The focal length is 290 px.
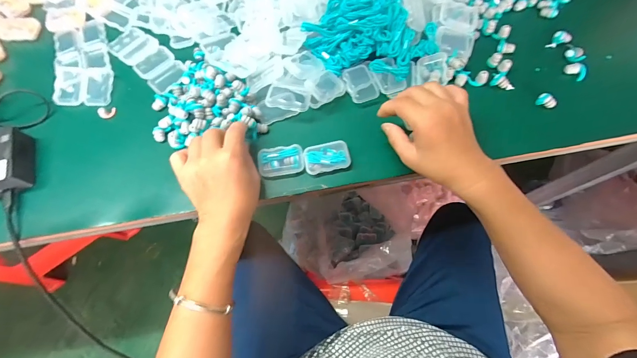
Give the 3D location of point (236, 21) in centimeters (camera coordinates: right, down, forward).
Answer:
(-12.1, -23.1, 43.2)

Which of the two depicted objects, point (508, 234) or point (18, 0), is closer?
point (508, 234)

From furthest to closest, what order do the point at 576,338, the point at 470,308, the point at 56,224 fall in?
the point at 470,308
the point at 56,224
the point at 576,338

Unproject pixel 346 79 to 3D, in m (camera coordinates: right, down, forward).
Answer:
(0.038, -0.138, 0.406)

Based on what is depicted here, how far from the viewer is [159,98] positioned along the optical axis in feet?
1.328

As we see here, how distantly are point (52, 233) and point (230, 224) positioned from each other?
0.253m

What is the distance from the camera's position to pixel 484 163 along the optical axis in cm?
29.8

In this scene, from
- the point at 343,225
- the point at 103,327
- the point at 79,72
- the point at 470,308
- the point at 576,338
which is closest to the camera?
the point at 576,338

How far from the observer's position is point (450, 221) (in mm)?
585

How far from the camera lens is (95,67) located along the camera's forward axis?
43.2 cm

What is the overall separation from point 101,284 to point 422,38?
1238 millimetres

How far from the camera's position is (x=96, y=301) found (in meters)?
1.025

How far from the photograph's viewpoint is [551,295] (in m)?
0.278

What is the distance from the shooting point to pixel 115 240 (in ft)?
3.456

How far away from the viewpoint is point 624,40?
0.568m

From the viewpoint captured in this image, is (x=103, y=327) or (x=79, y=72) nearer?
(x=79, y=72)

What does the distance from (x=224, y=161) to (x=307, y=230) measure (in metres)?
0.530

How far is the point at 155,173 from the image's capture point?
379 millimetres

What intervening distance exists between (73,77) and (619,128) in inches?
37.95

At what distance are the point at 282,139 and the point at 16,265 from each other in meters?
0.997

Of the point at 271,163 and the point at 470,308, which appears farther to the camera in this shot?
the point at 470,308

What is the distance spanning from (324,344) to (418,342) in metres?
0.119

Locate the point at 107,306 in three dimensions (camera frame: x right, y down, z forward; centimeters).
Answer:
(-73.5, 44.4, 102.8)
